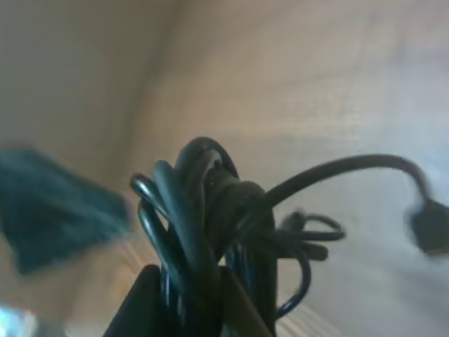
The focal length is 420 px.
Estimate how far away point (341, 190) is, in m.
0.289
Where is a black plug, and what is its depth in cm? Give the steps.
Position in the image: (435, 220)
Endpoints: (432, 200), (436, 255)
Apparent size = sqrt((436 - 432)**2 + (255 - 200)**2) = 55 px
True size ~ 2.9 cm
Depth = focal length * true size / apparent size = 420 * 2.9 / 55 = 22.1 cm
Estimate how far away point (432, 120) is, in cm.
24.3
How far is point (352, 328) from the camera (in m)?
0.244
